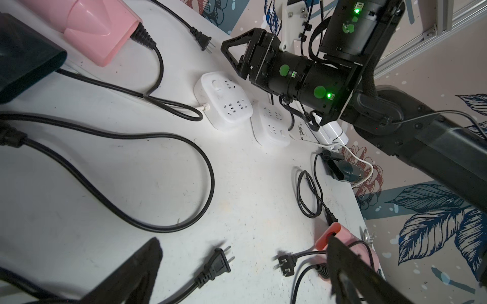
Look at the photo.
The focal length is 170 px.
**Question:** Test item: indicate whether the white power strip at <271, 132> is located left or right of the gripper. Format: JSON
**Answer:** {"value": "right"}

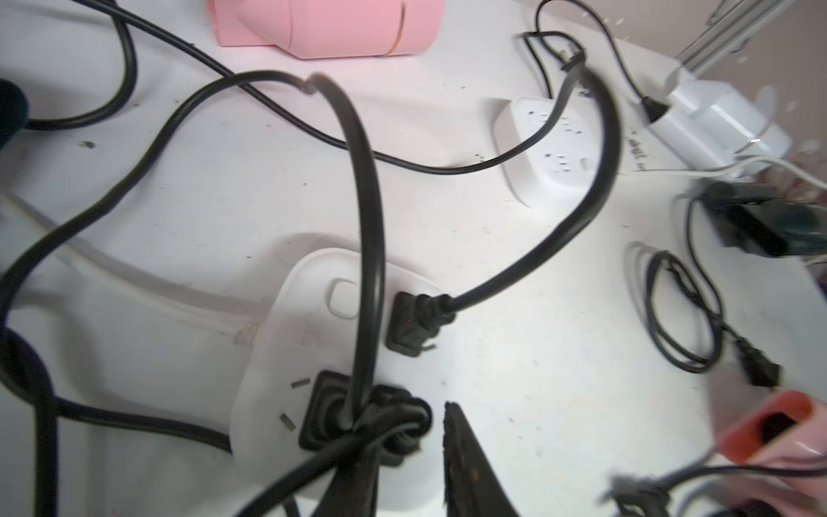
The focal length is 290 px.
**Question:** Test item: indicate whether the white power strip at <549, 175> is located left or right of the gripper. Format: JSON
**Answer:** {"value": "right"}

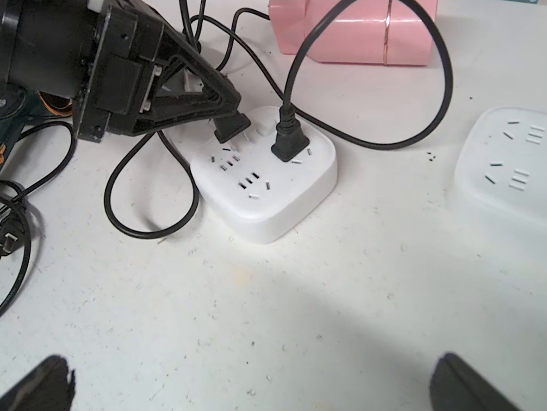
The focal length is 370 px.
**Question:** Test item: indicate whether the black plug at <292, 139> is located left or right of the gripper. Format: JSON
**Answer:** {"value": "right"}

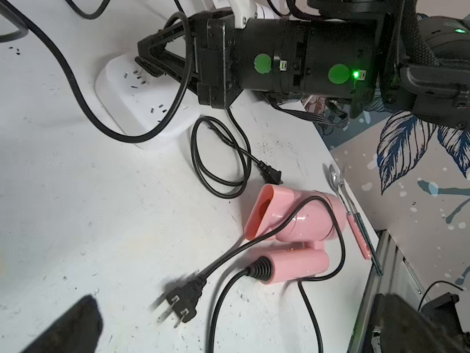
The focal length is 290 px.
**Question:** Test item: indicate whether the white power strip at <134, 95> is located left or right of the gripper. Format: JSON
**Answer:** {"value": "left"}

